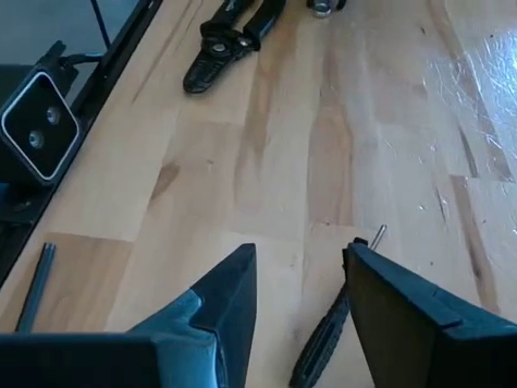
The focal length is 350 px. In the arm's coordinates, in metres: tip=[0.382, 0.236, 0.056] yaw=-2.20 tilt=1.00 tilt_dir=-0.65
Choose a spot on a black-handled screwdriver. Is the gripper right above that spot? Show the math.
Black-handled screwdriver: pixel (323, 334)
Going straight down, the gripper lands at: (287, 323)
Gap right in the picture ≈ 0.016 m
Gap up in the picture ≈ -0.006 m
Picture right, in the arm's axes = (cos(yaw), sin(yaw)) = (cos(-2.20), sin(-2.20)) = (-0.589, -0.808)
Picture up, in the arm's axes = (-sin(yaw), cos(yaw)) = (0.808, -0.589)
Move = gap right · picture right + gap up · picture up = 0.016 · (-0.589, -0.808) + (-0.006) · (0.808, -0.589) = (-0.014, -0.009) m
Goal = tip + move = (0.382, 0.236) + (-0.014, -0.009) = (0.368, 0.227) m
Length of the move = √((-0.014)² + (-0.009)²) = 0.017 m
Lined up (within 0.02 m)? 0.017 < 0.02, so yes
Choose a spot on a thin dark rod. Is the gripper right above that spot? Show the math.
Thin dark rod: pixel (35, 286)
Going straight down, the gripper lands at: (287, 323)
Gap right in the picture ≈ -0.117 m
Gap up in the picture ≈ 0.013 m
Picture right, in the arm's axes = (cos(yaw), sin(yaw)) = (cos(-2.20), sin(-2.20)) = (-0.589, -0.808)
Picture up, in the arm's axes = (-sin(yaw), cos(yaw)) = (0.808, -0.589)
Move = gap right · picture right + gap up · picture up = -0.117 · (-0.589, -0.808) + 0.013 · (0.808, -0.589) = (0.079, 0.087) m
Goal = tip + move = (0.382, 0.236) + (0.079, 0.087) = (0.461, 0.323) m
Length of the move = √(0.079² + 0.087²) = 0.118 m
Lined up (within 0.02 m)? 0.118 ≥ 0.02, so no
